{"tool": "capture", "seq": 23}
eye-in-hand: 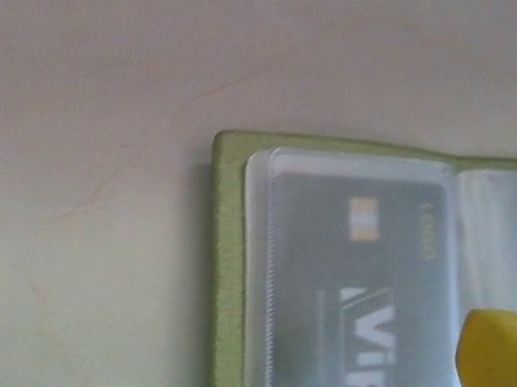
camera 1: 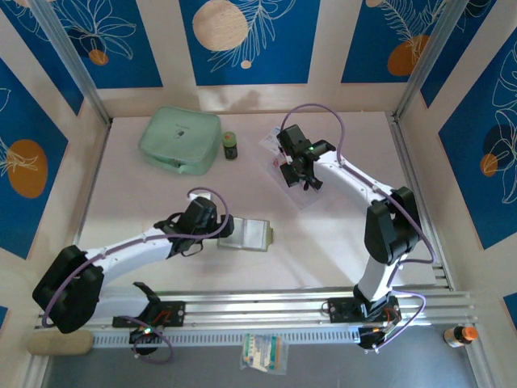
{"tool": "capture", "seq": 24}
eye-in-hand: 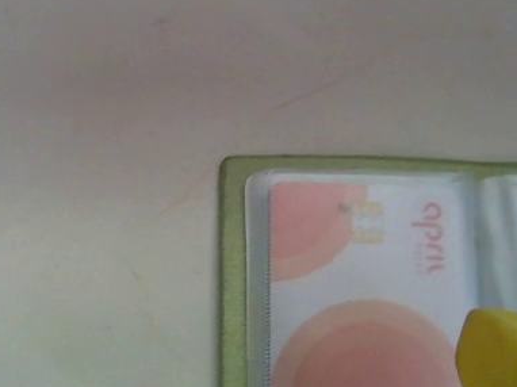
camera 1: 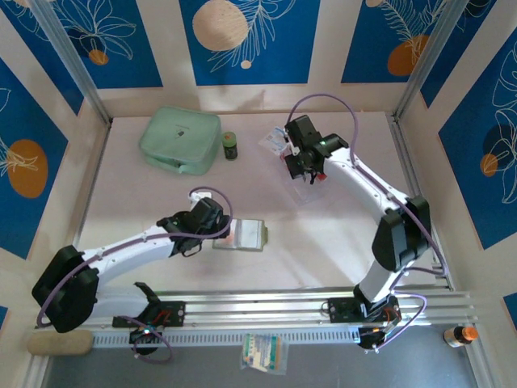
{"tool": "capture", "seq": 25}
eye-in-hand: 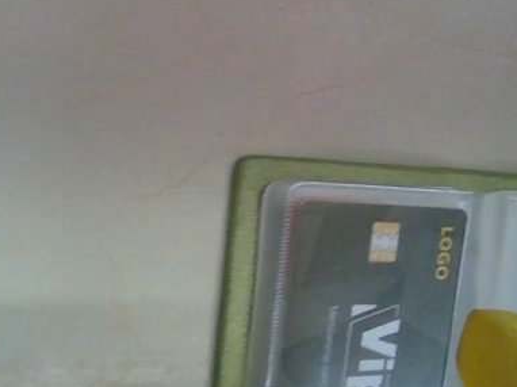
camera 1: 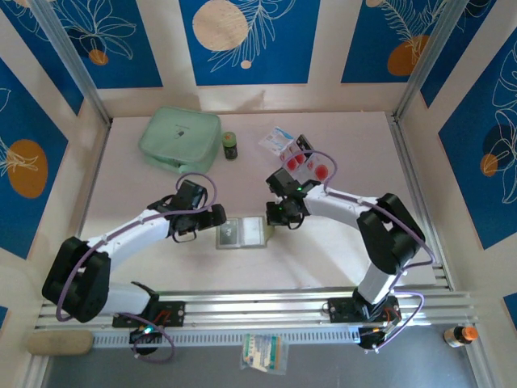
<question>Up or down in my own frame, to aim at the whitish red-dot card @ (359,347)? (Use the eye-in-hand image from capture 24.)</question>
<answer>Down</answer>
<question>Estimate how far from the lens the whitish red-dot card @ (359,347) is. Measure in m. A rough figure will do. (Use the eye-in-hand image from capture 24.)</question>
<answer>0.14 m</answer>
